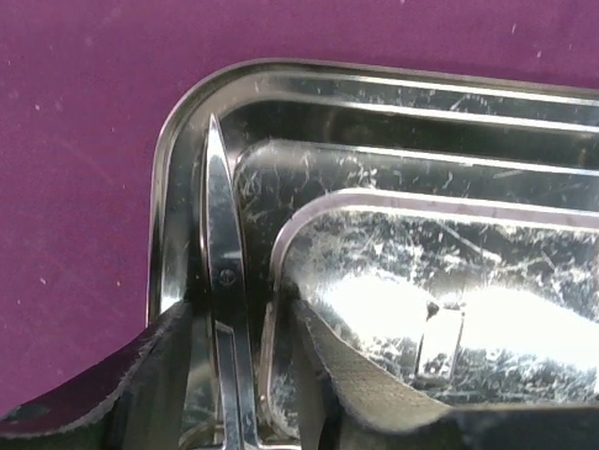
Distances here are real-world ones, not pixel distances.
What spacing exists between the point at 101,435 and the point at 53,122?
0.110m

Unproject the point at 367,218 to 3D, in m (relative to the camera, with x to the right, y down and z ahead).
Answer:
(0.020, -0.002, 0.147)

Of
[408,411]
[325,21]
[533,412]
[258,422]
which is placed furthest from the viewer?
[258,422]

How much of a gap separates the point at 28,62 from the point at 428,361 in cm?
15.3

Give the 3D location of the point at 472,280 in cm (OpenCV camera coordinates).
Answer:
(5.4, 1.7, 15.2)

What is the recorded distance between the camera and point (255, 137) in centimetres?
14.0

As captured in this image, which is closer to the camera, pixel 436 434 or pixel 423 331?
pixel 436 434

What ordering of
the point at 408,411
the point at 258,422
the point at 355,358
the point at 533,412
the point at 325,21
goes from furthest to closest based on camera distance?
1. the point at 258,422
2. the point at 325,21
3. the point at 355,358
4. the point at 408,411
5. the point at 533,412

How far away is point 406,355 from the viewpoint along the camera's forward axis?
0.515 feet

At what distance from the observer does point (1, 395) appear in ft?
0.517

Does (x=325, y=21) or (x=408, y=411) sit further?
(x=325, y=21)

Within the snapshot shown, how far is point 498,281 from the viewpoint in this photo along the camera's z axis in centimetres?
15.3

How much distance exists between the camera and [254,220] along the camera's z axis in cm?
14.6

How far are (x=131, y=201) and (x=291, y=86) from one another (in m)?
0.059

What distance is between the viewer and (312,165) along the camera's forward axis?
14.3 cm

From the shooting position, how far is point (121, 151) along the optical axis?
14.1 cm

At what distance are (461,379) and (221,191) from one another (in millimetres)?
99

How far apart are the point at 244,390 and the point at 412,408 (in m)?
0.098

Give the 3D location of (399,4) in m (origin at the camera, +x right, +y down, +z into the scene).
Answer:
(0.028, -0.062, 0.136)

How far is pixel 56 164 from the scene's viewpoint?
5.56 inches

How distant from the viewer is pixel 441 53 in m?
0.139

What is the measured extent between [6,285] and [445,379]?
146 millimetres

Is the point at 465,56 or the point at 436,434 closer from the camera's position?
the point at 436,434
